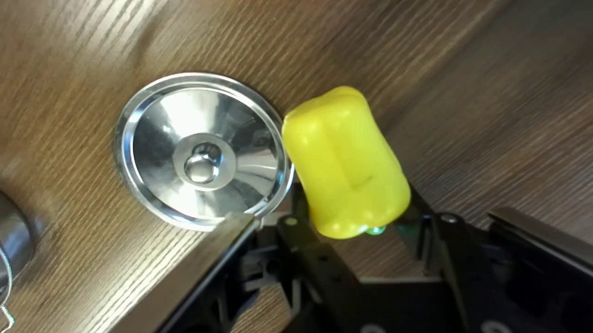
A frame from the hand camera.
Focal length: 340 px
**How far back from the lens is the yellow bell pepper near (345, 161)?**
14.6 centimeters

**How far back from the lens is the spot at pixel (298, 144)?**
15.0 centimeters

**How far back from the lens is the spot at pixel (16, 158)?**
19.6 centimeters

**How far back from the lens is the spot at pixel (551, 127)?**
18.3 centimeters

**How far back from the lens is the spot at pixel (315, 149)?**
14.8 centimeters

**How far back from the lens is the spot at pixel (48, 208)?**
21.2 centimeters

